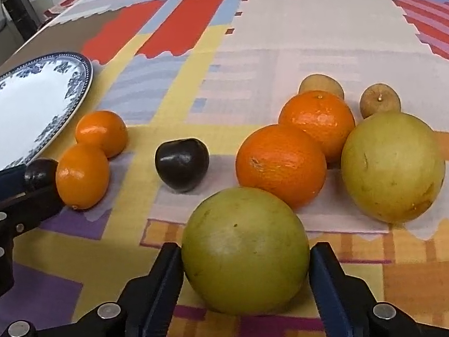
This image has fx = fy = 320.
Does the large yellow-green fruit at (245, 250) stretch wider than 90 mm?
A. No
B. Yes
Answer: A.
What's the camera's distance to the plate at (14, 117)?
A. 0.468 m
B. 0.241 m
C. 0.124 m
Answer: B.
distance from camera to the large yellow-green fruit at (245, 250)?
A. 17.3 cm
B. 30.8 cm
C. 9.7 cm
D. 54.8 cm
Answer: C.
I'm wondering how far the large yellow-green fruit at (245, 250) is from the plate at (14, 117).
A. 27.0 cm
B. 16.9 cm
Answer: A.
